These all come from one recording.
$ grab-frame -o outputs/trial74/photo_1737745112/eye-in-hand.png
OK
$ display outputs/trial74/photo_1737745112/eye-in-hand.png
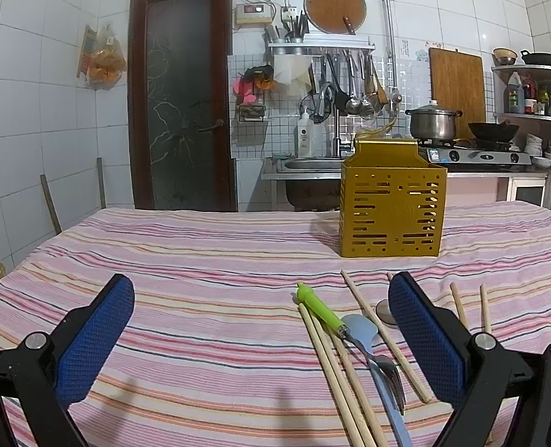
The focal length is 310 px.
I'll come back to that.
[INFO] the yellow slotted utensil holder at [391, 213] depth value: 0.411 metres
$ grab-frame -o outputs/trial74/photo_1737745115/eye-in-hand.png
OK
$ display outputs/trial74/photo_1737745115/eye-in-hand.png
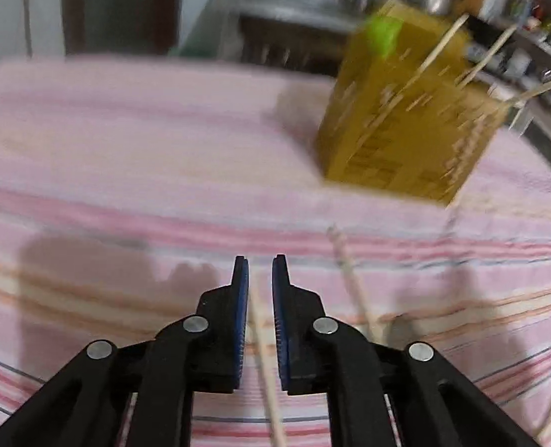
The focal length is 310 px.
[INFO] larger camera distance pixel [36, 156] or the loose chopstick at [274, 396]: pixel [36, 156]
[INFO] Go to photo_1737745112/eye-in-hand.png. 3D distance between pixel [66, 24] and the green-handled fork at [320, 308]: 1.862 metres
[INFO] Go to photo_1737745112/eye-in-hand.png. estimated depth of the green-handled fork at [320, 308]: 0.292 metres
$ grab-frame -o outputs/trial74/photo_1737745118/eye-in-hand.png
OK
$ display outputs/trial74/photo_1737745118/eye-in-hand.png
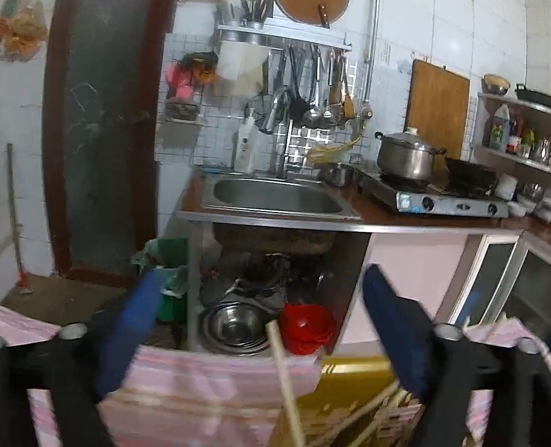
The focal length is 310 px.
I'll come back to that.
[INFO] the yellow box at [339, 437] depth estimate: 0.231 metres
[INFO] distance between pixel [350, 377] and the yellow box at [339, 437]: 0.091 metres
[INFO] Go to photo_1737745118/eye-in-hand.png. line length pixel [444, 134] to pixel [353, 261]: 0.993 metres
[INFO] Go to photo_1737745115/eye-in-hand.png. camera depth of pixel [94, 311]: 0.159 metres
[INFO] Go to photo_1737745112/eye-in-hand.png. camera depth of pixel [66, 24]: 1.146 metres
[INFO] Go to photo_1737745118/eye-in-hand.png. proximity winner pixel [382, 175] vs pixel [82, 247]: pixel [382, 175]
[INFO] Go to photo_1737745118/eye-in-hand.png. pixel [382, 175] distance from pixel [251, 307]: 0.775 metres
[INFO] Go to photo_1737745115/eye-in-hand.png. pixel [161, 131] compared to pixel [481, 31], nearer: pixel [161, 131]
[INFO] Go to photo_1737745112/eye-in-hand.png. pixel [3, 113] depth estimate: 0.865 metres
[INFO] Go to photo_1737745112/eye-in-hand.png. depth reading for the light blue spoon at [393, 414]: 0.174 metres
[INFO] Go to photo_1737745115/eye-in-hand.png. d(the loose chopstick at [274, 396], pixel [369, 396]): 0.118 metres
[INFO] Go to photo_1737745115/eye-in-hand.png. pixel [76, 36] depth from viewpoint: 1.165 metres
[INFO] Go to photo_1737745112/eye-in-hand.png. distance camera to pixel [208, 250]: 0.451 metres
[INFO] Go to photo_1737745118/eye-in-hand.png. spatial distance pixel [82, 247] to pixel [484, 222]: 2.023 metres
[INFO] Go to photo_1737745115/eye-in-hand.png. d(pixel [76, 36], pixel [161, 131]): 1.568 metres
